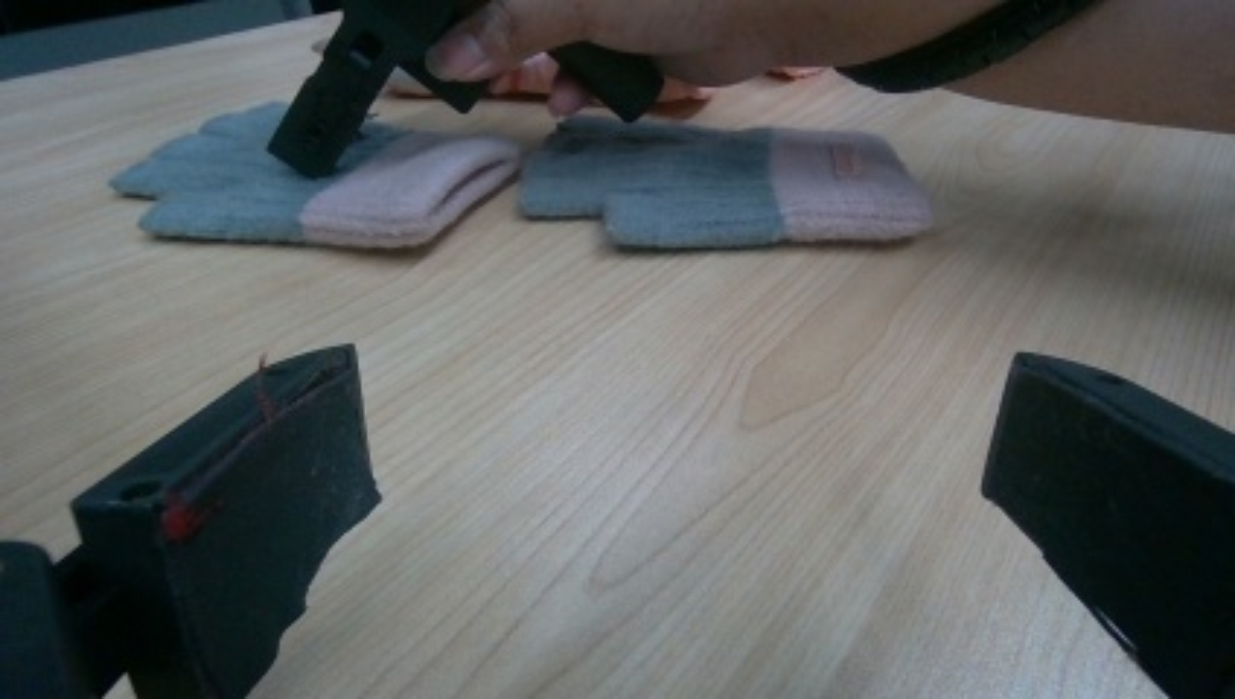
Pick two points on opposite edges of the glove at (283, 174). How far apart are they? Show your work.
Real span: about 15.6 cm
Edges: (133, 167), (502, 185)
Span in pixels = sqrt((502 - 133)^2 + (185 - 167)^2) = 369 px
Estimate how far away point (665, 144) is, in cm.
28.0
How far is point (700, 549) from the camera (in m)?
0.14
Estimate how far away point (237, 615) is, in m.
0.06
